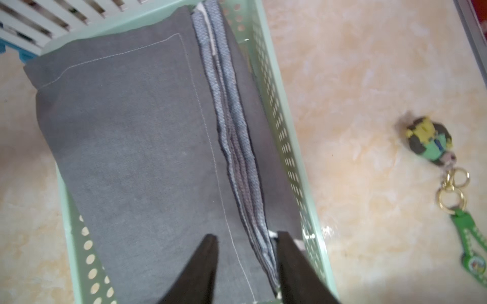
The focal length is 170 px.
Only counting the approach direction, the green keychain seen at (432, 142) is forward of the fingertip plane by 11.8 cm.
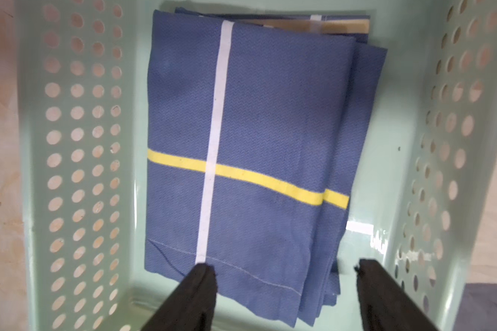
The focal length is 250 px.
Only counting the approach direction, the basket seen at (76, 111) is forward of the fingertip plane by 10.3 cm.
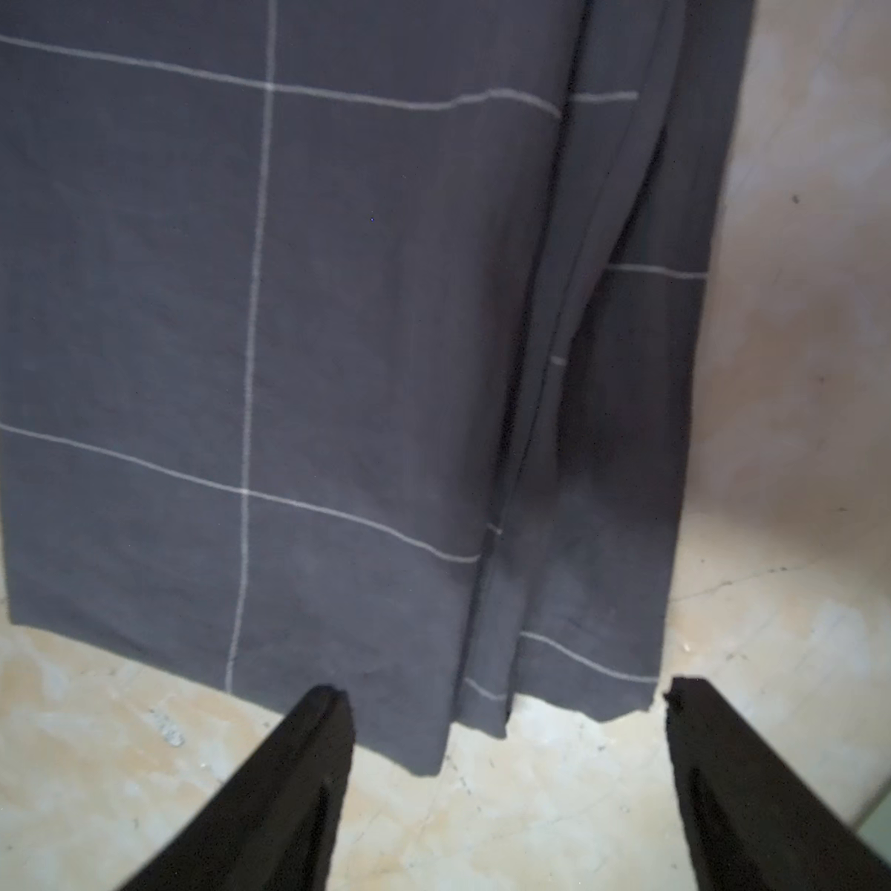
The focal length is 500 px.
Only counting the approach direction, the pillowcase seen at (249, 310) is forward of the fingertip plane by 6.5 cm.
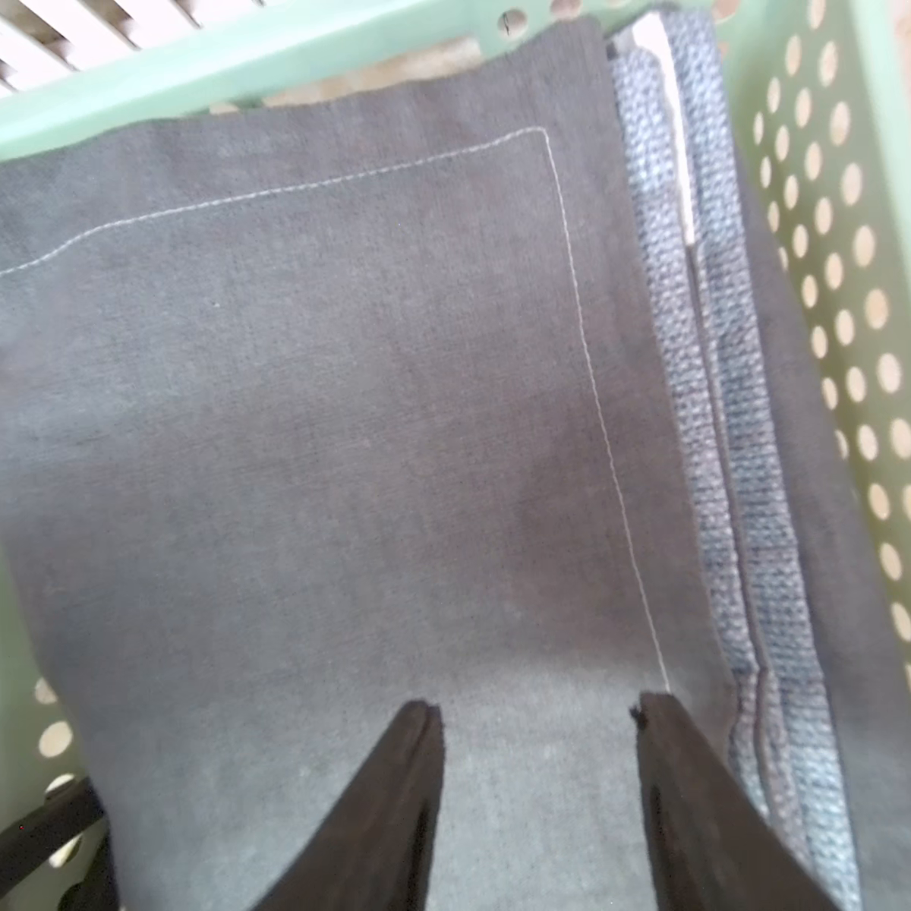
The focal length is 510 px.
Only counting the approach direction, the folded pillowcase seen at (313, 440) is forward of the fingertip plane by 5.9 cm.
